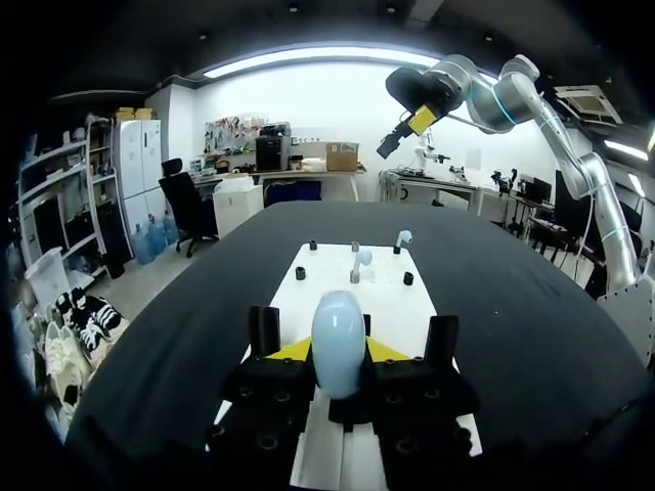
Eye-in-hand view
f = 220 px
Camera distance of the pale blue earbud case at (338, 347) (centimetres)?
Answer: Depth: 8.6 centimetres.
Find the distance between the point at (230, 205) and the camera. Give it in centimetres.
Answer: Around 195.9 centimetres.
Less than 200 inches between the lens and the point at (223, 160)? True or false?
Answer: True
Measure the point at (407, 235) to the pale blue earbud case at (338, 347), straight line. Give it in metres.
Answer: About 0.230 metres.
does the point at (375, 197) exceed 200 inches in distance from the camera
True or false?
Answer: False
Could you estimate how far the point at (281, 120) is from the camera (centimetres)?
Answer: About 256.5 centimetres.
